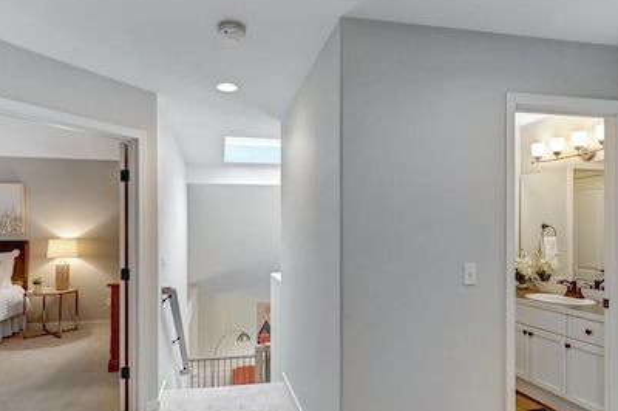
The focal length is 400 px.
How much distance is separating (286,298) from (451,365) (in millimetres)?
1752

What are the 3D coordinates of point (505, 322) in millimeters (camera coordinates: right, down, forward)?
(1034, 620, 2133)

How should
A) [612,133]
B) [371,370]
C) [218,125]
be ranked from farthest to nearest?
[218,125], [612,133], [371,370]

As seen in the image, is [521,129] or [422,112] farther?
[521,129]

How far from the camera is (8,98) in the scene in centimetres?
227

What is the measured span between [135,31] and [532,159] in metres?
3.55

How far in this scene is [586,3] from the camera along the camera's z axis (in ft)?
6.52

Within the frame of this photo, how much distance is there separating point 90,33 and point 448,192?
2.06 m

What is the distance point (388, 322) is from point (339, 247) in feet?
1.46

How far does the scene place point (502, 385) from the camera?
211 centimetres

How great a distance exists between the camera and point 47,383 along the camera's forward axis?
138 inches

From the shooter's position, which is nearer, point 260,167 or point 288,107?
point 288,107

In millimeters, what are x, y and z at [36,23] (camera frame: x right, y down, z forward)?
(-1392, -918, 2074)

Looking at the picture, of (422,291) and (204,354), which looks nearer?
(422,291)

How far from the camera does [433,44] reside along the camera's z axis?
2149 millimetres

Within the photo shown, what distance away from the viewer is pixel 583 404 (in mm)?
2676

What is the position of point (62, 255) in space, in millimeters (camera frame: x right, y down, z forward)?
(-3466, 713, 5514)

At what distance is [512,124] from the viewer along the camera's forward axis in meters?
2.22

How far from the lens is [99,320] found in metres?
5.81

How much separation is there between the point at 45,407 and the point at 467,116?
363 centimetres

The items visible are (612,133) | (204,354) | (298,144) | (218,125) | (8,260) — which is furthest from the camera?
(204,354)

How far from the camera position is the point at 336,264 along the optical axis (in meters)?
2.06

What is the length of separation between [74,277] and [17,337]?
105cm
